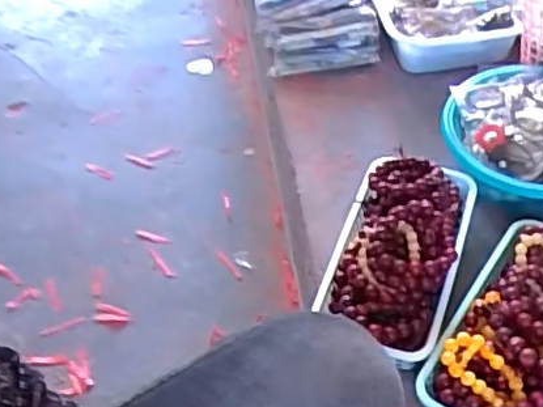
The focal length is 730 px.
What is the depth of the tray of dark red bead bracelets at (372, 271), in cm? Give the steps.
Endpoints: (463, 173), (395, 360)
True size ≈ 21.1 cm
Size in pixels = √((463 - 395)² + (360 - 173)²) = 199 px
Distance from the camera = focal length × true size / size in pixels = 730 × 21.1 / 199 = 77.4 cm
